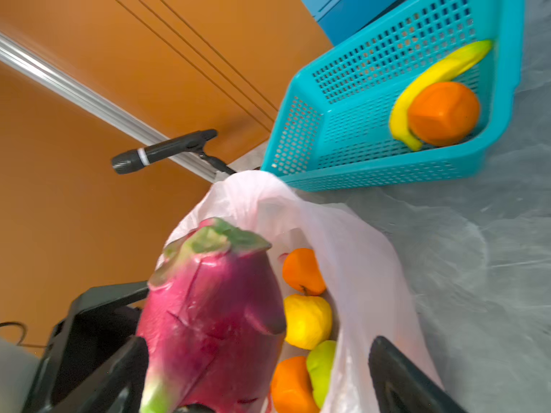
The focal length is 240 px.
| the green fruit @ column 319, row 360 from gripper fingertips | 0.245 metres |
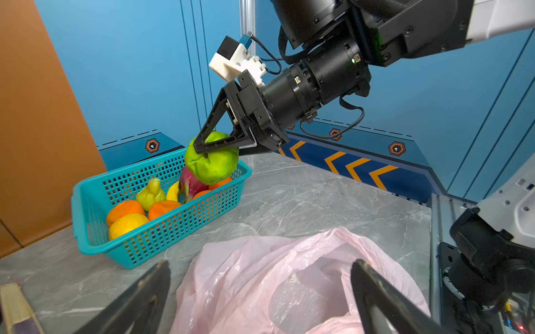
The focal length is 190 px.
| the round green fruit @ column 212, row 166 from gripper fingertips | 0.163 metres |
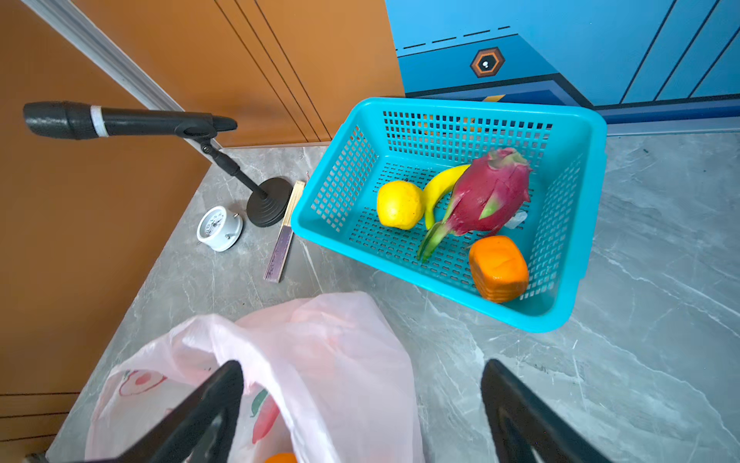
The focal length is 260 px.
| the yellow fruit @ column 399, row 195 from gripper fingertips | 0.306 metres |
